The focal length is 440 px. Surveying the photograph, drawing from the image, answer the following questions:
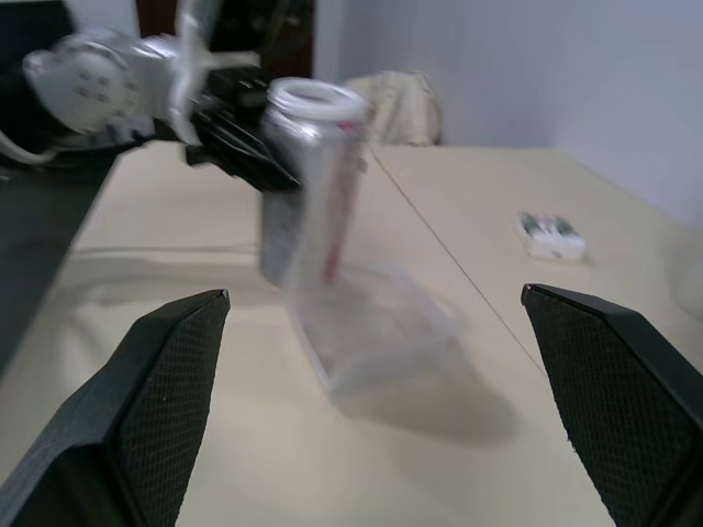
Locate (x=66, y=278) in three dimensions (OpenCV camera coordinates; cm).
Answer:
(-24.5, 1.4, 37.5)

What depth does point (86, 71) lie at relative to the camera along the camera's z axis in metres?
0.279

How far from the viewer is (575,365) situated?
8.0 centimetres

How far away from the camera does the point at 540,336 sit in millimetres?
94

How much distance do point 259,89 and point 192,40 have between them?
0.149 ft

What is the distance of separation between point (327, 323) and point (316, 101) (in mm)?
181

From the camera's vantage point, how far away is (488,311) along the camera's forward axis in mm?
392

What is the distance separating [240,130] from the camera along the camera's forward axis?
0.804 ft

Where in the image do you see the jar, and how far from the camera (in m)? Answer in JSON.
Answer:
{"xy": [310, 187], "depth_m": 0.240}

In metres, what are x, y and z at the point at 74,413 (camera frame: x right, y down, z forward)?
(-0.035, 0.020, 0.055)

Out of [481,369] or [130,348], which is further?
[481,369]

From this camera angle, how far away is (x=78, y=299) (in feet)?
1.171

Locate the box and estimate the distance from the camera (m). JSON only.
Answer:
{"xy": [374, 326], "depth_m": 0.357}

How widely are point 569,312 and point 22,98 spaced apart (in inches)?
13.75

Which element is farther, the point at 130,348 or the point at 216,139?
the point at 216,139

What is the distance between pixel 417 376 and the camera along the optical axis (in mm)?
320

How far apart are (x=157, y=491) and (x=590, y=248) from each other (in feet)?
1.821

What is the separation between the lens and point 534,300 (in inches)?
3.78

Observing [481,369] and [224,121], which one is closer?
[224,121]
